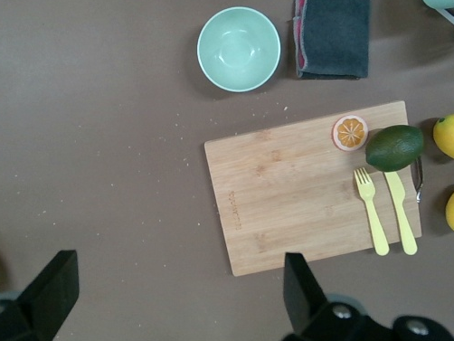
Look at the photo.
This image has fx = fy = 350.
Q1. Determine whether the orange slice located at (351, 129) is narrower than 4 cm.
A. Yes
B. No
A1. B

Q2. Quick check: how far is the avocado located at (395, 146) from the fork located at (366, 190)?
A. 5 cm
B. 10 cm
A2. B

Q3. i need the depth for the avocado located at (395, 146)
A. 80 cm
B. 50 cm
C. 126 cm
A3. B

